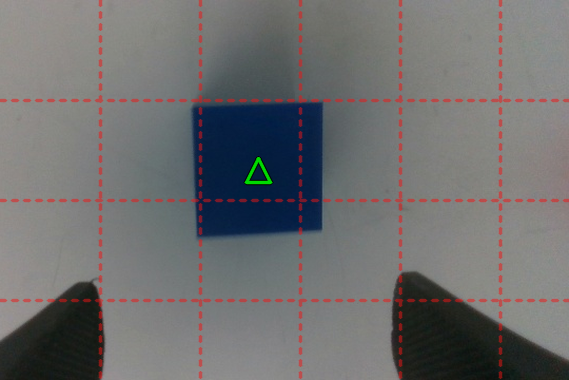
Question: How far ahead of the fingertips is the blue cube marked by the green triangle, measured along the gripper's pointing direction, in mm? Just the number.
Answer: 78

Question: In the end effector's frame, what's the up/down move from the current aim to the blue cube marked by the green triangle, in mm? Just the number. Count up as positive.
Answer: +12

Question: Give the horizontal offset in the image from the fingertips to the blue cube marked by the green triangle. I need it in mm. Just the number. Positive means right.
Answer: +7

